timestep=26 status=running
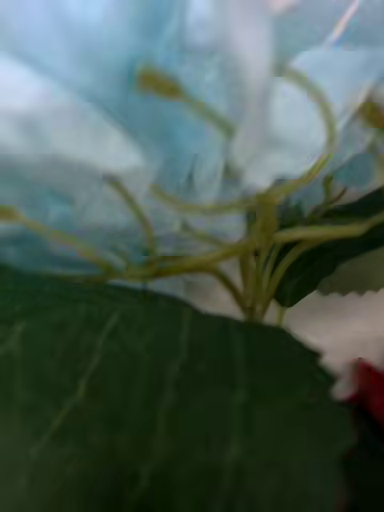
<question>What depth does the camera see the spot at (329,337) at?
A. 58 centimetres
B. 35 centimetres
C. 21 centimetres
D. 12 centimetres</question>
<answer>D</answer>
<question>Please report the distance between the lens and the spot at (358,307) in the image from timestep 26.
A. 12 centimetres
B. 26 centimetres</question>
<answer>A</answer>
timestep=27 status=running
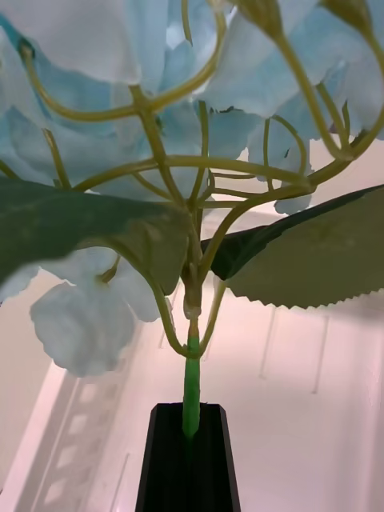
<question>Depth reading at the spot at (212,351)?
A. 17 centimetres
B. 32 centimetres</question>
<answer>B</answer>
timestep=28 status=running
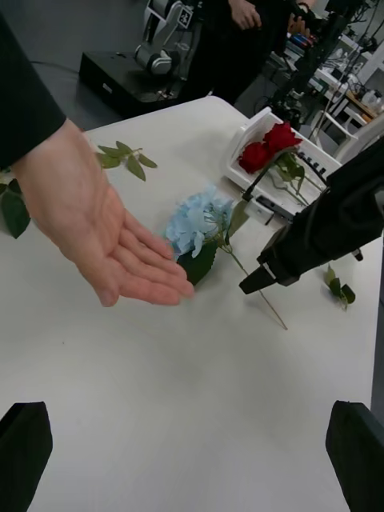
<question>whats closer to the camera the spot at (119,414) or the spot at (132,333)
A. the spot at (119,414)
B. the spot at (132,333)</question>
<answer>A</answer>
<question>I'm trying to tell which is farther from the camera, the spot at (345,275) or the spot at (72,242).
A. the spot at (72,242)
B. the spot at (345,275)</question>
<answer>B</answer>
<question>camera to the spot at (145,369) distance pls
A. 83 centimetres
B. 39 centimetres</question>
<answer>B</answer>
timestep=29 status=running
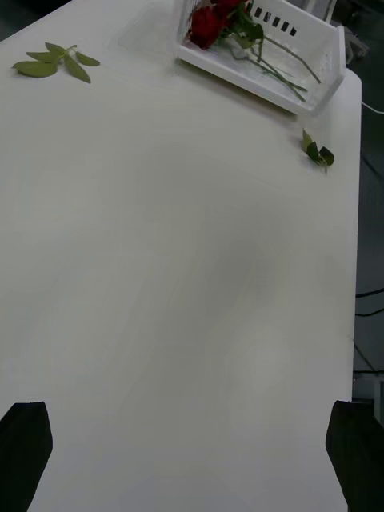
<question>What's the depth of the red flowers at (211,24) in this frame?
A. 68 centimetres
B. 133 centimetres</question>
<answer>A</answer>
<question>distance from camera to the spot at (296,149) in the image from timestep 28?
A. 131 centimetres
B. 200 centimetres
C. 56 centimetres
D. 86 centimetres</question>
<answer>D</answer>
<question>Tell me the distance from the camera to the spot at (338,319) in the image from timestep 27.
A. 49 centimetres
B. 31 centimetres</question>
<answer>B</answer>
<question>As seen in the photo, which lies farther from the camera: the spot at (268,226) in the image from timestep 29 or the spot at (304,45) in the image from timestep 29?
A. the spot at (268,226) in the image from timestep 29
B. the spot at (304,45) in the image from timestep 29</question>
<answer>B</answer>
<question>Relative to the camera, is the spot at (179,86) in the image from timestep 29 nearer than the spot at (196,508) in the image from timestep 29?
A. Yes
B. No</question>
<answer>B</answer>
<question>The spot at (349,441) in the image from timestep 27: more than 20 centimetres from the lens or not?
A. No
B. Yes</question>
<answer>B</answer>
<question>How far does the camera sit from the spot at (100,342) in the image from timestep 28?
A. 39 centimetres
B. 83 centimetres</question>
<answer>A</answer>
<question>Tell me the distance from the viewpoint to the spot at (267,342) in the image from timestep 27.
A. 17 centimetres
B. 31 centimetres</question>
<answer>B</answer>
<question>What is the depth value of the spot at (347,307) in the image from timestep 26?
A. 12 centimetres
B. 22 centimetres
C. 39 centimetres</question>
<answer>A</answer>
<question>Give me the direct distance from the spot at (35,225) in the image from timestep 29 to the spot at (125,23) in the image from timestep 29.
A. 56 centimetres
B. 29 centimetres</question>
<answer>A</answer>
